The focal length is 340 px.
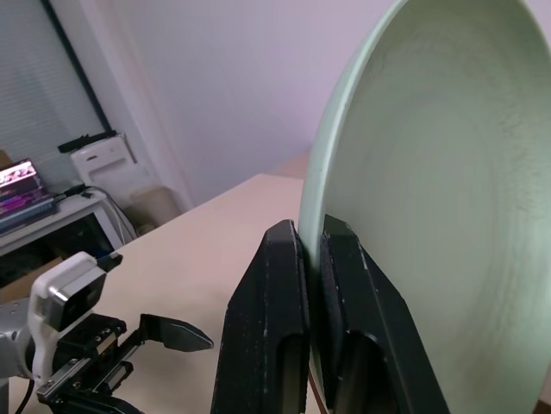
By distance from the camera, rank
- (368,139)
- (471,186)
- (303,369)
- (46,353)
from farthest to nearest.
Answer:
(46,353) → (471,186) → (368,139) → (303,369)

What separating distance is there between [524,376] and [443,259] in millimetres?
68

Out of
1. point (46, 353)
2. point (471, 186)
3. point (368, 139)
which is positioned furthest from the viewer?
point (46, 353)

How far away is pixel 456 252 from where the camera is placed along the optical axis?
15.8cm

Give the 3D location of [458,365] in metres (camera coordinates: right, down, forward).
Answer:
(0.083, 0.072, 0.154)

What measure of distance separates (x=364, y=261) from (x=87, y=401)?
9.48 inches

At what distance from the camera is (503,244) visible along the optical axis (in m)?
0.176

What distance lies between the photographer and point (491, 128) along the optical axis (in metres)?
0.164

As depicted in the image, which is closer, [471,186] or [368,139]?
[368,139]

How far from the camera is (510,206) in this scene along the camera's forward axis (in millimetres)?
175

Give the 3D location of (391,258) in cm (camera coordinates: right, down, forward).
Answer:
(4.3, 1.9, 12.6)

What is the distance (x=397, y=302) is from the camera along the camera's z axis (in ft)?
0.215

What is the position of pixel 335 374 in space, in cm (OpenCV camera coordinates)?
(1.2, 3.2, 6.5)

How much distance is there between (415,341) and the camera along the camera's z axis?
0.202ft

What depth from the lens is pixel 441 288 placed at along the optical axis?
0.500 ft

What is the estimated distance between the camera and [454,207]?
154 mm

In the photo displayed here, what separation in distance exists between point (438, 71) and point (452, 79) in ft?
0.039

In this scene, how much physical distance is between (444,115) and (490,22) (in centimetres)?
3.8

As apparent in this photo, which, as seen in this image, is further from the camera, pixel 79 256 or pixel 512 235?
pixel 79 256

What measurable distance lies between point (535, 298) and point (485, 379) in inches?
1.96

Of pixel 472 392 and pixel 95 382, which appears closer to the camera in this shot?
pixel 472 392

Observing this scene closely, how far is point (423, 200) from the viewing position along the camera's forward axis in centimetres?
13.9

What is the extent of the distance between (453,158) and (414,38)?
0.059m
